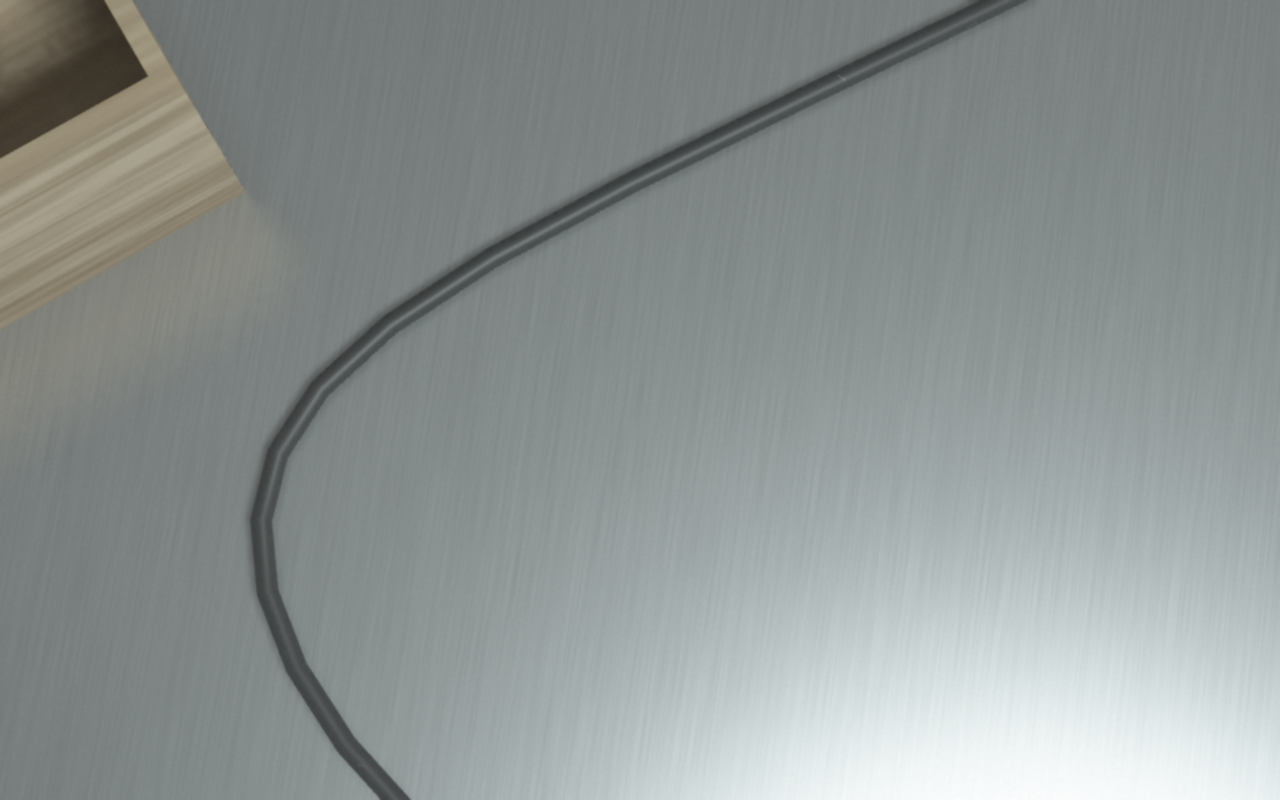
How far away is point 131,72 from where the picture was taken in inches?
24.36

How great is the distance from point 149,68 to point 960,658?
23.5cm

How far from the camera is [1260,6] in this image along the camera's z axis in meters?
0.625

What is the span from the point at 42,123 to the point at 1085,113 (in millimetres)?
261

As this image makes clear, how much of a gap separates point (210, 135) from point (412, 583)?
118mm

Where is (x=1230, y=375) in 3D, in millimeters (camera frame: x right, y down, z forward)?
(145, -6, 608)

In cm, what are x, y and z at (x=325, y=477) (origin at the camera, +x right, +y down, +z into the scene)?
(-7.7, 1.9, 60.3)

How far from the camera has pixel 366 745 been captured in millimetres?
592

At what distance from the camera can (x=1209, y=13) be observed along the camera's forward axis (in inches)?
24.58

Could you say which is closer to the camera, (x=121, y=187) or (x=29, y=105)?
(x=121, y=187)

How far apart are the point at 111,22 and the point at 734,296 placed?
17.1cm

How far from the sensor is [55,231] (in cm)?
56.9

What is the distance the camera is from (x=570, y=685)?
59.4cm

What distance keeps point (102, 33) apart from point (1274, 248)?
0.297 meters

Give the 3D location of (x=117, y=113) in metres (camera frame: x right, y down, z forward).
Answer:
(-0.112, -0.061, 0.529)

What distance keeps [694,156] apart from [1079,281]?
0.100 metres

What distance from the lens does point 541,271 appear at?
0.613 meters

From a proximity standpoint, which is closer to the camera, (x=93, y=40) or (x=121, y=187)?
(x=121, y=187)

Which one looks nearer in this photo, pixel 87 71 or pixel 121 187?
pixel 121 187

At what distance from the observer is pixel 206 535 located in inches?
23.66

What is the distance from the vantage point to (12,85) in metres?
0.618
